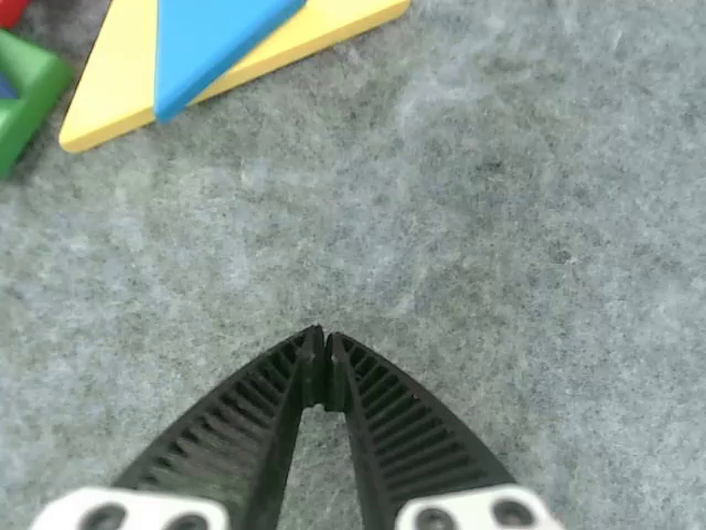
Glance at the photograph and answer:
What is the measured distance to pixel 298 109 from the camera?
133mm

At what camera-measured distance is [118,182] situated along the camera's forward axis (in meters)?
0.125

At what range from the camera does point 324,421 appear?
5.12 inches

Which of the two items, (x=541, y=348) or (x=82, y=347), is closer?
(x=82, y=347)

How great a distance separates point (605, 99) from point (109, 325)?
150 mm

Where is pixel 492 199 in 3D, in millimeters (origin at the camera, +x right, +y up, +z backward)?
(41, 17, -141)

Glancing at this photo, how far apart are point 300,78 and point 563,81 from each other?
0.250 feet

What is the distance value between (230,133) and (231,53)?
0.78 inches

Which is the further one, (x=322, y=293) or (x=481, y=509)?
(x=322, y=293)

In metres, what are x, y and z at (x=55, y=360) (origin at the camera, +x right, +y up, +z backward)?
(-0.070, -0.024, -0.121)

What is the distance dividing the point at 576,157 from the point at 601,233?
2.3 cm

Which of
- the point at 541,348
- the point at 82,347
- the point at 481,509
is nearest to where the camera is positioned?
the point at 481,509

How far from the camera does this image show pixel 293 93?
13.3 cm

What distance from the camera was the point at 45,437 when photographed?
120 millimetres

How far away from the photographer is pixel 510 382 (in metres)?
0.140

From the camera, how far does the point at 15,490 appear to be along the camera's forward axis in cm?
11.8

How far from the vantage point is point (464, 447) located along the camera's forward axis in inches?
3.46

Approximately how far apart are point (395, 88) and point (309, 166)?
0.106 feet

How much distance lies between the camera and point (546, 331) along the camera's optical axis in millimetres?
142

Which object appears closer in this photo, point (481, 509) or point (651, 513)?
point (481, 509)

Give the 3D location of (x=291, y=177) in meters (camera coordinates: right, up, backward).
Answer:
(-0.015, 0.022, -0.132)

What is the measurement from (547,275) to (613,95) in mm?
58

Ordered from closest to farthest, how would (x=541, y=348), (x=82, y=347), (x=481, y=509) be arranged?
(x=481, y=509)
(x=82, y=347)
(x=541, y=348)
